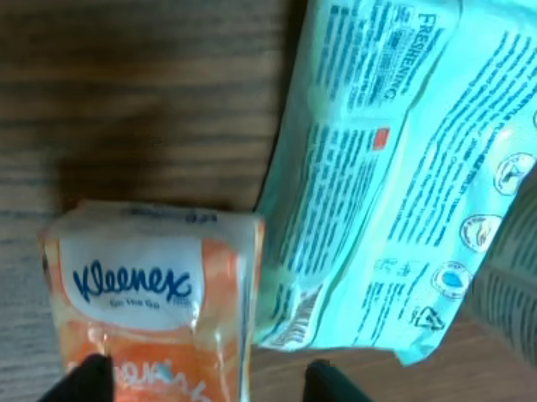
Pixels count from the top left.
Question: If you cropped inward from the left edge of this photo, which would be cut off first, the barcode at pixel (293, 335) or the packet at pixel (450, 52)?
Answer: The barcode.

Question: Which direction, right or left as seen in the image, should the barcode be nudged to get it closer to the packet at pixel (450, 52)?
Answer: Right.

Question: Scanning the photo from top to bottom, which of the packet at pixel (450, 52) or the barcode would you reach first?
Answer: The packet.

